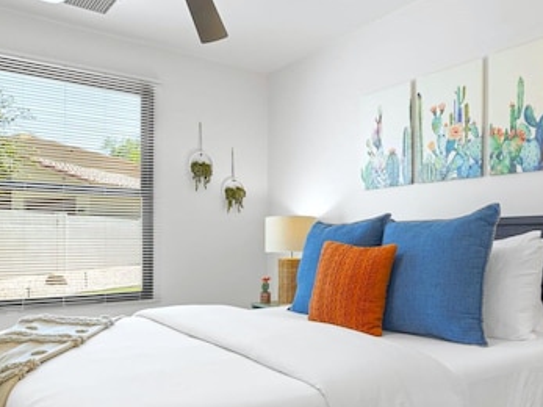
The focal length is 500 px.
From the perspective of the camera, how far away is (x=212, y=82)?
4109 millimetres

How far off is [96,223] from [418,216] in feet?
7.07

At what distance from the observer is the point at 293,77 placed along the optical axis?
4.14 metres

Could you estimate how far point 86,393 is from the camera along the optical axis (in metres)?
1.23

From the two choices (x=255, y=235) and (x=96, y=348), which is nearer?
(x=96, y=348)

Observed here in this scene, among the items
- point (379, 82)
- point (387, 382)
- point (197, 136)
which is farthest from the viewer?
point (197, 136)

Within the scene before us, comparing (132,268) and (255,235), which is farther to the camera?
(255,235)

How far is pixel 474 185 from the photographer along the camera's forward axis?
2.70 meters

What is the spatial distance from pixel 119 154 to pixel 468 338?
8.83 feet

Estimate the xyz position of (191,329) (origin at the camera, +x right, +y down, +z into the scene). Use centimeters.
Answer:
(-32, 50, 197)

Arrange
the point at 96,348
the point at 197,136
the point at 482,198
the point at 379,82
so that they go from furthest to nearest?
the point at 197,136 → the point at 379,82 → the point at 482,198 → the point at 96,348

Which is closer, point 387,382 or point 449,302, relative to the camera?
point 387,382

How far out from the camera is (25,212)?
3.26m

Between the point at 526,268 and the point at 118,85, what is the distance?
9.47 ft

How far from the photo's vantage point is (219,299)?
3989 millimetres

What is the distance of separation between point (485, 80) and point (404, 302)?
1.31 m

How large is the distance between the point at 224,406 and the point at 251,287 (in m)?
3.05

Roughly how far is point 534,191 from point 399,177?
82cm

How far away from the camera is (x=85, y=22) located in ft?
11.3

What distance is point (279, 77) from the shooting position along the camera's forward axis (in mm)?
4295

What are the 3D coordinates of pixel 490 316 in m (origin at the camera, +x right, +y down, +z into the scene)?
(0.93, 0.48, 2.08)

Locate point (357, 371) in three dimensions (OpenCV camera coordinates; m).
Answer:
(0.24, 0.46, 1.34)

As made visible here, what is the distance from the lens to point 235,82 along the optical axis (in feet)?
13.9
